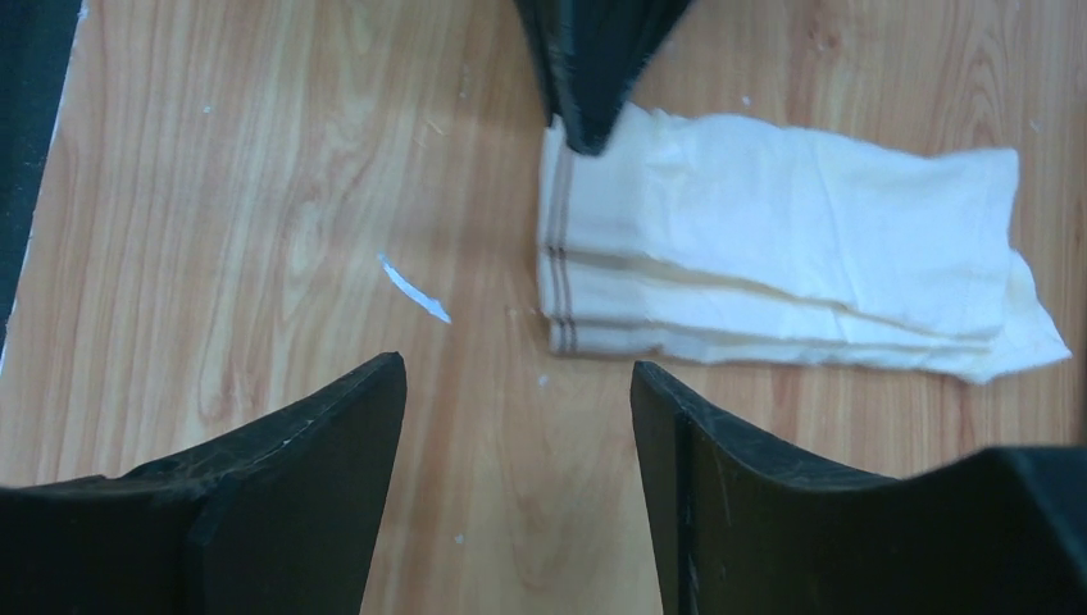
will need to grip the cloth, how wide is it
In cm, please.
9.7 cm.
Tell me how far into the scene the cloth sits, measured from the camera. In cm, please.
20.6 cm.
